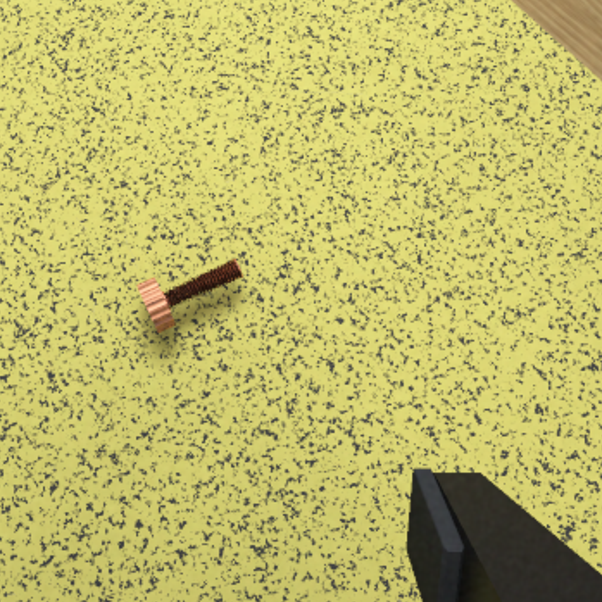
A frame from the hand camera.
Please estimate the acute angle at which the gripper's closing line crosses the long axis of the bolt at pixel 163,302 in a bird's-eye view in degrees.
25
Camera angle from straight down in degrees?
18
